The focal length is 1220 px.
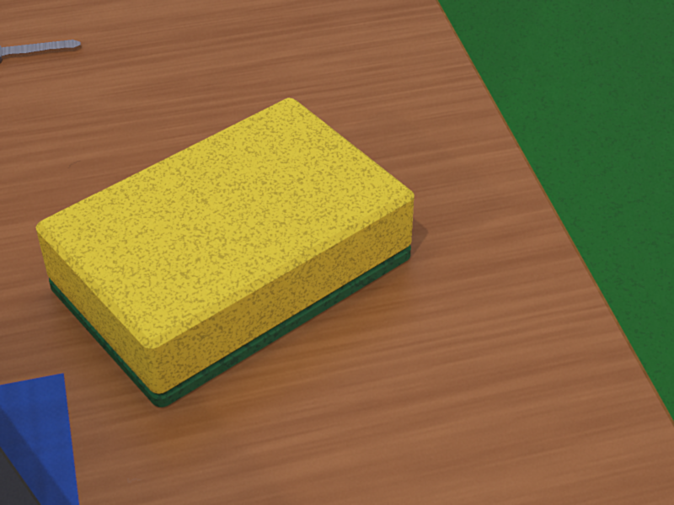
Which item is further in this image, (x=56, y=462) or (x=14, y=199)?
(x=14, y=199)

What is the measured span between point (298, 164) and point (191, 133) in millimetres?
76

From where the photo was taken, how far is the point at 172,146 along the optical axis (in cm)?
46.6

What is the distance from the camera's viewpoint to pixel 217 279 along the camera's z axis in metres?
0.374

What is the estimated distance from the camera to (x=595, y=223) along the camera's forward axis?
1.452 meters

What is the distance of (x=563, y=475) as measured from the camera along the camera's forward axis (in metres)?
0.360

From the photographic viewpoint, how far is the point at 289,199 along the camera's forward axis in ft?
1.308

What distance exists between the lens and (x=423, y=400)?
0.380 meters

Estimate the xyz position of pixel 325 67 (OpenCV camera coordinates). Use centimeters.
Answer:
(-0.5, -7.6, 50.0)

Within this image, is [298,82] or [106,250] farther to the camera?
[298,82]

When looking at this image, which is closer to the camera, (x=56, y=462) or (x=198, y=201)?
(x=56, y=462)

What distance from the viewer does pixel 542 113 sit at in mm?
1598

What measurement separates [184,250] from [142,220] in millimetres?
20

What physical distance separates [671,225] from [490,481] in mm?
1151

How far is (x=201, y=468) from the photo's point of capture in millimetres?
362

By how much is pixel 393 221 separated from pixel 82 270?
3.99 inches

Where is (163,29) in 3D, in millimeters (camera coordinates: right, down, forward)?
(-74, -95, 519)

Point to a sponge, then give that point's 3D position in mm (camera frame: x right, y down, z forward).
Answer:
(226,247), at (-35, -2, 383)
